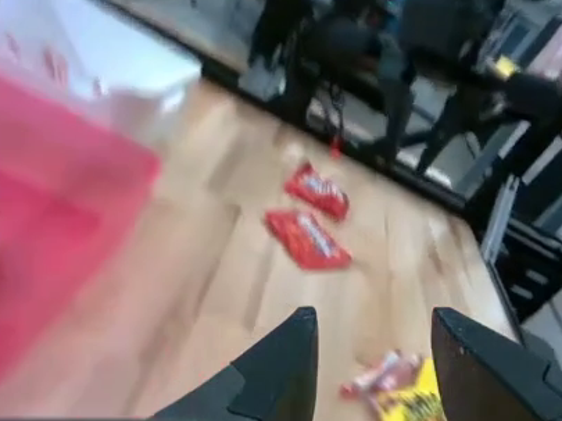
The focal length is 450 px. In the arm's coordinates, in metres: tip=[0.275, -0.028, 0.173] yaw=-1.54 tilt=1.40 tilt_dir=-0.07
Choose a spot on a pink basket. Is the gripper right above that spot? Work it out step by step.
Pink basket: pixel (64, 175)
Where the gripper would land: below the picture
Gap right in the picture ~ -0.160 m
Gap up in the picture ~ 0.231 m
Picture right, in the arm's axes = (cos(yaw), sin(yaw)) = (cos(-1.54), sin(-1.54)) = (0.031, -1.000)
Picture up, in the arm's axes = (-sin(yaw), cos(yaw)) = (1.000, 0.031)
Move = gap right * picture right + gap up * picture up = -0.160 * (0.031, -1.000) + 0.231 * (1.000, 0.031) = (0.226, 0.167) m
Goal = tip + move = (0.275, -0.028) + (0.226, 0.167) = (0.501, 0.139) m
Distance to move = sqrt(0.226**2 + 0.167**2) = 0.281 m
Lined up (within 0.02 m)? 0.281 >= 0.02, so no
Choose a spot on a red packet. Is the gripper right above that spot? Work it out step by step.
Red packet: pixel (318, 252)
Where the gripper would land: below the picture
Gap right in the picture ~ 0.060 m
Gap up in the picture ~ 0.309 m
Picture right, in the arm's axes = (cos(yaw), sin(yaw)) = (cos(-1.54), sin(-1.54)) = (0.031, -1.000)
Picture up, in the arm's axes = (-sin(yaw), cos(yaw)) = (1.000, 0.031)
Move = gap right * picture right + gap up * picture up = 0.060 * (0.031, -1.000) + 0.309 * (1.000, 0.031) = (0.311, -0.050) m
Goal = tip + move = (0.275, -0.028) + (0.311, -0.050) = (0.586, -0.078) m
Distance to move = sqrt(0.311**2 + (-0.050)**2) = 0.315 m
Lined up (within 0.02 m)? 0.315 >= 0.02, so no
